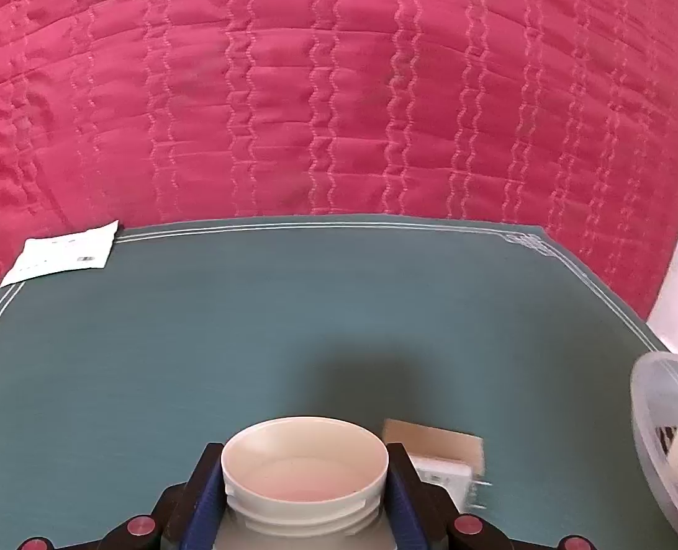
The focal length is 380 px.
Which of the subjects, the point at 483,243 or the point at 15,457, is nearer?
the point at 15,457

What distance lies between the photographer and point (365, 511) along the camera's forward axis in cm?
8.3

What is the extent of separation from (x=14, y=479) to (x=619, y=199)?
0.906 m

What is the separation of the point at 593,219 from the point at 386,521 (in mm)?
714

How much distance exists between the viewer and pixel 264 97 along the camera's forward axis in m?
0.433

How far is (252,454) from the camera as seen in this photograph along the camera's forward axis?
101mm

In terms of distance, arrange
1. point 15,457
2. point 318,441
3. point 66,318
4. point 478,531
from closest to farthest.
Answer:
point 478,531
point 318,441
point 15,457
point 66,318

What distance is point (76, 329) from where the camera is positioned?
271mm

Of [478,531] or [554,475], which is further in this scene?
[554,475]

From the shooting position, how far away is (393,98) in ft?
1.519

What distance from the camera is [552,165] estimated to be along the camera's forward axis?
0.541m

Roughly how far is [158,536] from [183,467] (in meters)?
0.137

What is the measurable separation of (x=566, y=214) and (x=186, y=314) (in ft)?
2.025

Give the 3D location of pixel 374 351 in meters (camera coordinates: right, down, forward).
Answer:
(0.027, 0.056, 0.281)

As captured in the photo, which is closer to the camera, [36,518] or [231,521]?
[231,521]

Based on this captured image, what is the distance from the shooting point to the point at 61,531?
125 millimetres

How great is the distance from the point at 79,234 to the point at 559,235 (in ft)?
2.448

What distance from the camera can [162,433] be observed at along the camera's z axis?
0.642 feet

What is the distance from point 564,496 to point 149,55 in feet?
1.911

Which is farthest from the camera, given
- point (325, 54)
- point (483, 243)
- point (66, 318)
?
point (483, 243)

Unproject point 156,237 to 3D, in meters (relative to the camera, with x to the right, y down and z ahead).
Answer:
(-0.219, -0.053, 0.428)

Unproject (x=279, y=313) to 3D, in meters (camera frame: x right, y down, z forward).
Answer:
(-0.049, 0.031, 0.311)

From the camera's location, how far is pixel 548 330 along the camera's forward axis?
33.2cm
